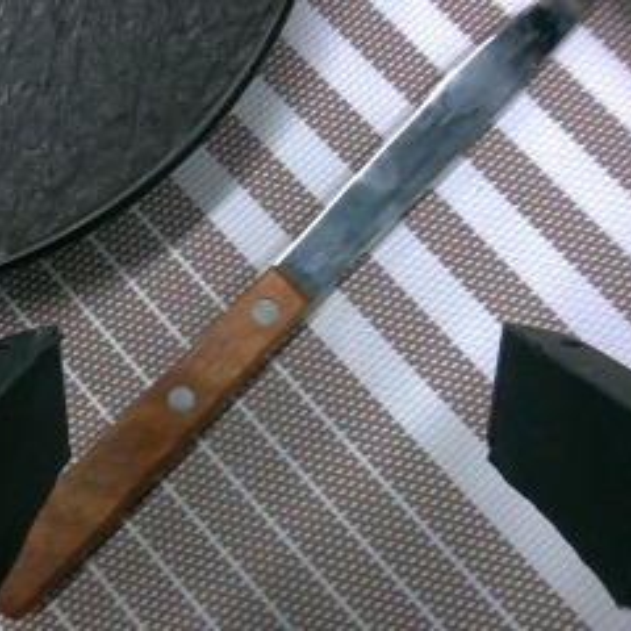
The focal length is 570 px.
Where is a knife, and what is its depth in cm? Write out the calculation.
Position in the image: (111, 477)
Edges: (262, 277), (304, 316)
Apparent span = sqrt((304 - 262)**2 + (316 - 277)**2) = 57 px
Real span ~ 1.4 cm
Distance = focal length * real span / apparent span = 570 * 1.4 / 57 = 14.0 cm
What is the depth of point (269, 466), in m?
0.141
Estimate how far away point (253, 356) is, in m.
0.136
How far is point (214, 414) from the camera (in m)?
0.139
